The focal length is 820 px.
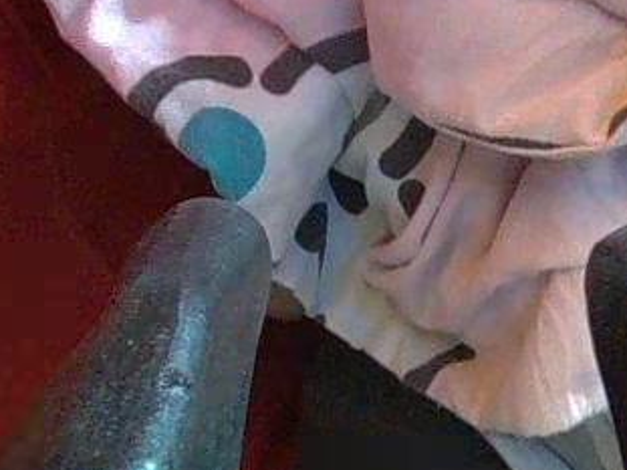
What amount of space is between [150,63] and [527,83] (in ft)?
0.336

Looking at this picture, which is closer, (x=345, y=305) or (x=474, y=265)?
(x=474, y=265)

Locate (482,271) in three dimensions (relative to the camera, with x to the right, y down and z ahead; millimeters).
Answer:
(48, 10, 228)

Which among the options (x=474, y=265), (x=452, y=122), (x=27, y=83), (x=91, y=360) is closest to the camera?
(x=91, y=360)

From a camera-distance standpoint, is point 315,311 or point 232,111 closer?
point 232,111

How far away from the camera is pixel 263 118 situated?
223mm

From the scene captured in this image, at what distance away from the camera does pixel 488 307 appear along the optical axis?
9.24 inches

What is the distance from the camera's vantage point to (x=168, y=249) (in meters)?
0.091

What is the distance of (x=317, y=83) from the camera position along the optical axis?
22.7 cm

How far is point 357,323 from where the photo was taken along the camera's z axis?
11.52 inches

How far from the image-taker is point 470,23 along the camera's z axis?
0.646ft

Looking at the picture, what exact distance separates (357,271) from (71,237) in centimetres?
11.1

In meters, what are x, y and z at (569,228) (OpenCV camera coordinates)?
(0.067, -0.002, 0.208)

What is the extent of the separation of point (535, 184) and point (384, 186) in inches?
2.04

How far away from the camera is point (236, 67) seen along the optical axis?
0.226 metres

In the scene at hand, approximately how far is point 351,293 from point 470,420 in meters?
0.064

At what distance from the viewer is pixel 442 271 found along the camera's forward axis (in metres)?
0.243

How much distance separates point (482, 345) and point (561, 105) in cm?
9.0

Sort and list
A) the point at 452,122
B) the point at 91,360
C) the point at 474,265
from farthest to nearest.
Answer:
1. the point at 474,265
2. the point at 452,122
3. the point at 91,360

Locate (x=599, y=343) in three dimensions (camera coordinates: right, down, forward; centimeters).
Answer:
(3.6, 1.4, 10.0)

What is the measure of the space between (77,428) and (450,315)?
0.194 m

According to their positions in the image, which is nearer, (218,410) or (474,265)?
(218,410)

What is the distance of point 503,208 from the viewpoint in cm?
22.5
